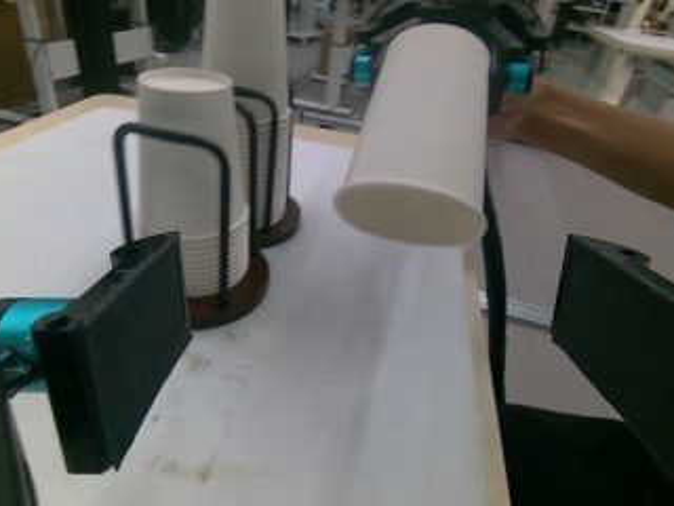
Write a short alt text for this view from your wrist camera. Paper cups at a workbench
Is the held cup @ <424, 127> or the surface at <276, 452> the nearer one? The held cup @ <424, 127>
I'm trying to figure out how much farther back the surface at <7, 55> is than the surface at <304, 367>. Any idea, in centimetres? About 192.2 centimeters
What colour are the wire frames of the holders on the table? The wire frames are black.
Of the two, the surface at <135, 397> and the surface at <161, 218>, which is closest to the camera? The surface at <135, 397>
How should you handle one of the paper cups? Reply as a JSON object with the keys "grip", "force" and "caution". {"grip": "close the jaws on opposite sides of the cup wall", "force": "light", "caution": "squeezing too hard could crush the thin paper"}
